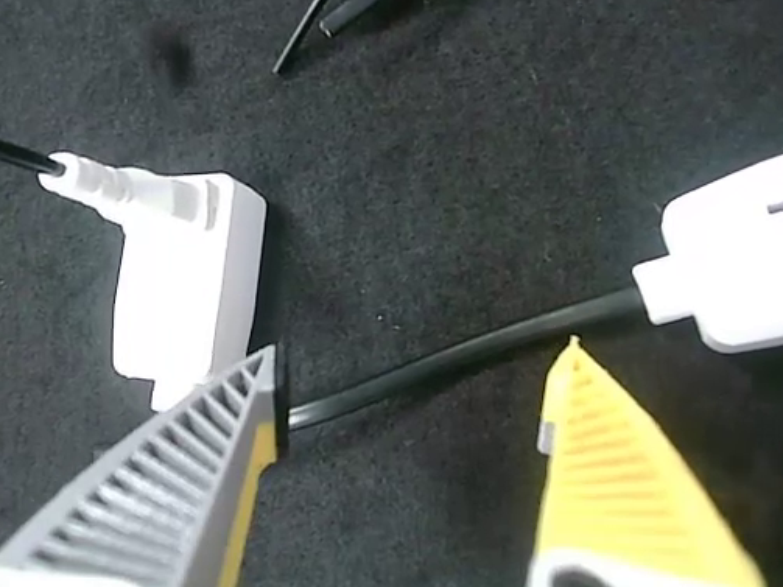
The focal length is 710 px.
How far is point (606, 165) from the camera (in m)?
0.15
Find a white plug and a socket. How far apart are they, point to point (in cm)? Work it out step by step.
White plug: at (186, 291), depth ≈ 16.0 cm
Socket: at (754, 262), depth ≈ 11.8 cm
Gap across the image ≈ 10.2 cm
Depth gap = 16.0 − 11.8 = 4.2 cm
Total distance = √(gap across the image² + depth gap²) = √(10.2² + 4.2²) = 11.0 cm
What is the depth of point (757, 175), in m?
0.12
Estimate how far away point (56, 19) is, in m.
0.23
